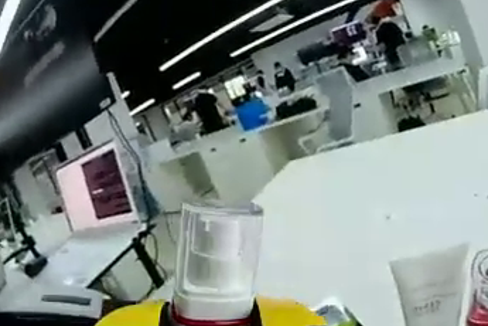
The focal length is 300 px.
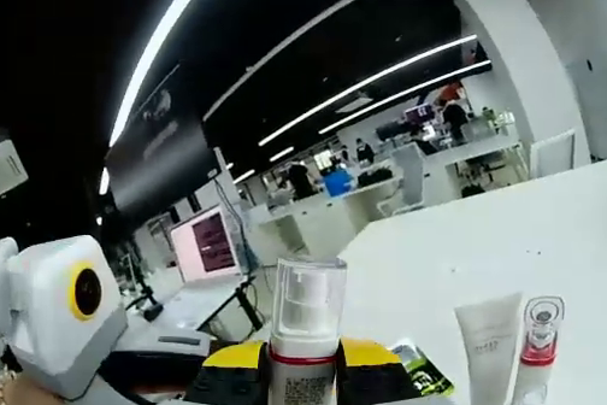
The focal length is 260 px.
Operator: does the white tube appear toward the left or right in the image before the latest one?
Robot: right
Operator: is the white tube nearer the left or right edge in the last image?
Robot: right
